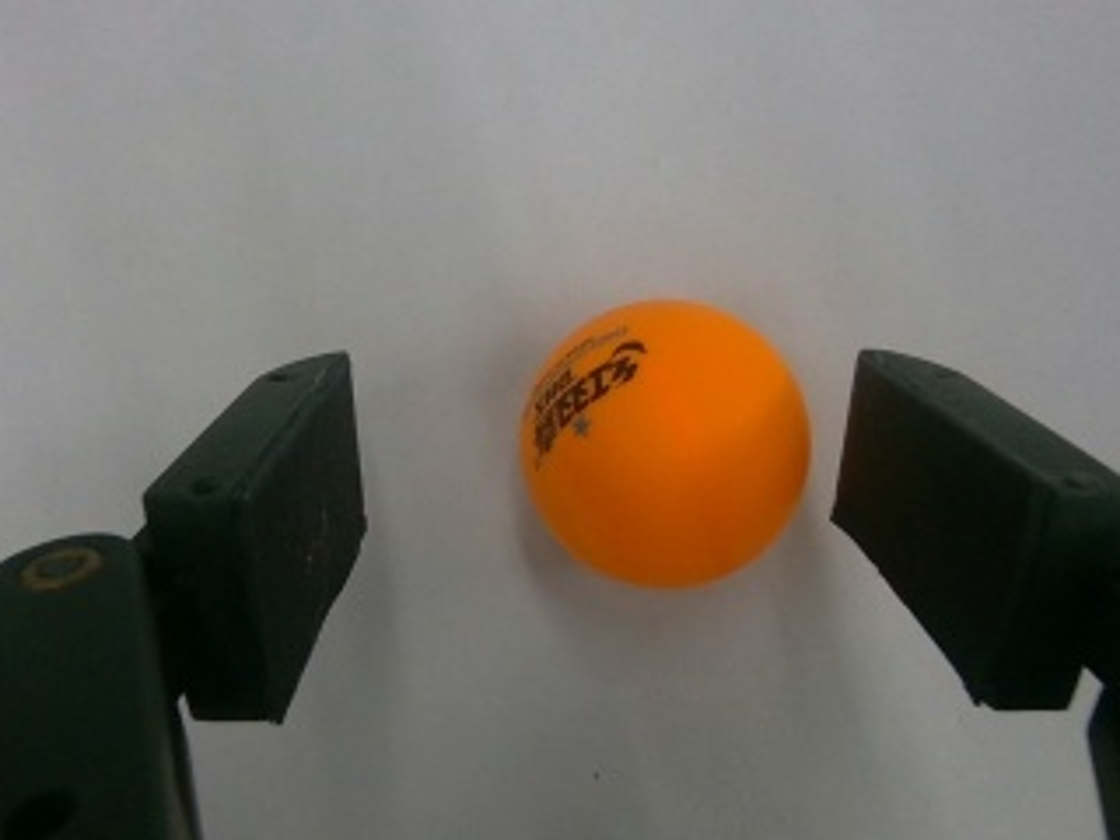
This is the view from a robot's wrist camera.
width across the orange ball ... 4 cm
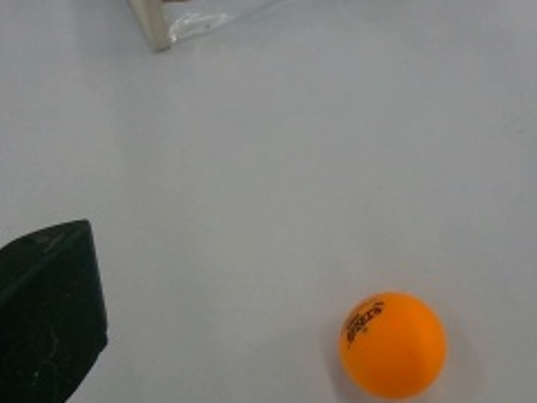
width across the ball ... 4 cm
